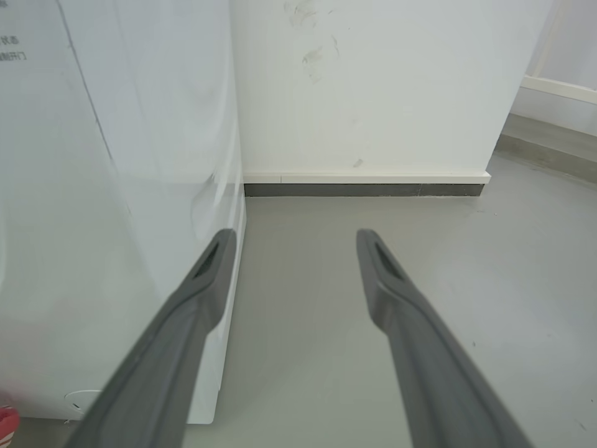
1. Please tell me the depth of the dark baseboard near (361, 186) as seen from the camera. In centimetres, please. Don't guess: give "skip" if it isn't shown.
87.1cm
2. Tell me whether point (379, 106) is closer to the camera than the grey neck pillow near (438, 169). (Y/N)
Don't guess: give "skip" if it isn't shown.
skip
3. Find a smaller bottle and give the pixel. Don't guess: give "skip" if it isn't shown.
skip
